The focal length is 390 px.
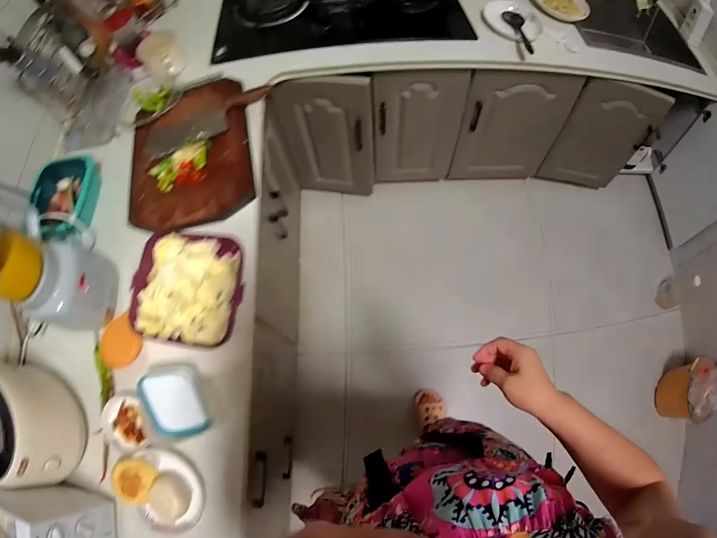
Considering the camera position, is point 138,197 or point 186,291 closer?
point 186,291

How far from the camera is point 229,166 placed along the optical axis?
75.5cm

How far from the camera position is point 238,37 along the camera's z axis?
3.041 ft

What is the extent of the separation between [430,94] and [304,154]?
0.460m

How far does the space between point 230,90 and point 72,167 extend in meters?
0.471

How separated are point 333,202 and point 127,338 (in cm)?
102.8

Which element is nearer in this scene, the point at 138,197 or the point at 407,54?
the point at 138,197

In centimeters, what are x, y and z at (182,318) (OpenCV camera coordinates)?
(-30.3, 9.0, 62.6)

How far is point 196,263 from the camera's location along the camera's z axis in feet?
2.133

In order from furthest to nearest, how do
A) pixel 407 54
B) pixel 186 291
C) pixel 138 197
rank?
1. pixel 407 54
2. pixel 138 197
3. pixel 186 291

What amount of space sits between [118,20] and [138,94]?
247mm

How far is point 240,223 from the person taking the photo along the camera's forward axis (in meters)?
0.729

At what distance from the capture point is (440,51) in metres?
0.881

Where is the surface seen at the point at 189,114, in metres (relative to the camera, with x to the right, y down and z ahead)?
(-0.390, -0.369, 0.810)

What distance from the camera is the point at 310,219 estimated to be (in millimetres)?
1505

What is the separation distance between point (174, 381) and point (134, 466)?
0.669 feet

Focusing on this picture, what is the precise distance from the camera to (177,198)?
73.4 centimetres

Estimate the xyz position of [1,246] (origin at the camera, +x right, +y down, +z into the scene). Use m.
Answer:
(-0.558, -0.025, 0.425)

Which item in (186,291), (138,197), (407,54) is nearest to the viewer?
(186,291)

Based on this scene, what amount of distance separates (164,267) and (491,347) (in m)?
0.559

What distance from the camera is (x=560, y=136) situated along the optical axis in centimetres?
132.0

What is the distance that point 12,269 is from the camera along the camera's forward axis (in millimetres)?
454
